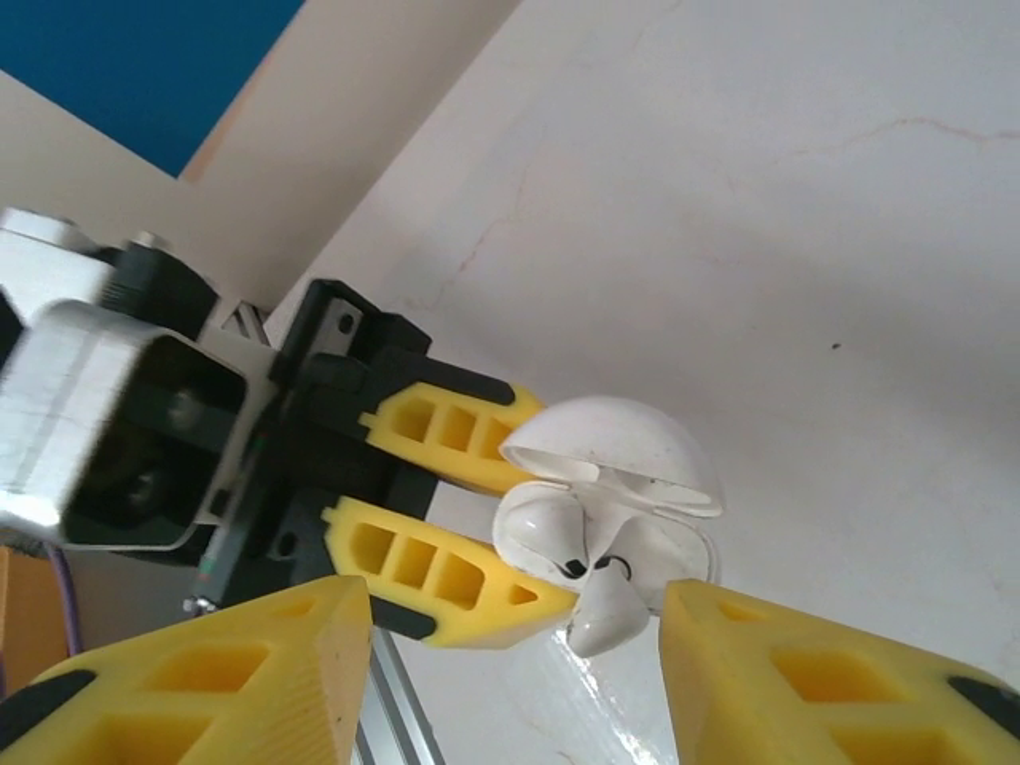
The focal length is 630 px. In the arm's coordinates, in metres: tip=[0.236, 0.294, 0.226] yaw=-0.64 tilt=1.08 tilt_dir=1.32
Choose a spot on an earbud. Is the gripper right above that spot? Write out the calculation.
Earbud: at (611, 612)
Spot straight below the gripper: (594, 624)
Offset right in the picture: about 0.002 m
Offset up in the picture: about 0.002 m
Picture right, in the arm's axes = (cos(yaw), sin(yaw)) = (cos(-0.64), sin(-0.64)) = (0.802, -0.597)
Picture up, in the arm's axes = (-sin(yaw), cos(yaw)) = (0.597, 0.802)
Move = offset right * picture right + offset up * picture up = 0.002 * (0.802, -0.597) + 0.002 * (0.597, 0.802) = (0.003, 0.000) m
Goal = tip + move = (0.236, 0.294) + (0.003, 0.000) = (0.239, 0.294) m
Length of the move = sqrt(0.003^2 + 0.000^2) = 0.003 m
Lined up (within 0.02 m)? 0.003 < 0.02, so yes
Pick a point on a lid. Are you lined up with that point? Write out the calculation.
Lid: at (622, 450)
Spot straight below the gripper: (594, 624)
Offset right in the picture: about 0.009 m
Offset up in the picture: about 0.030 m
Picture right, in the arm's axes = (cos(yaw), sin(yaw)) = (cos(-0.64), sin(-0.64)) = (0.802, -0.597)
Picture up, in the arm's axes = (-sin(yaw), cos(yaw)) = (0.597, 0.802)
Move = offset right * picture right + offset up * picture up = 0.009 * (0.802, -0.597) + 0.030 * (0.597, 0.802) = (0.025, 0.019) m
Goal = tip + move = (0.236, 0.294) + (0.025, 0.019) = (0.261, 0.313) m
Length of the move = sqrt(0.025^2 + 0.019^2) = 0.031 m
Lined up (within 0.02 m)? 0.031 >= 0.02, so no
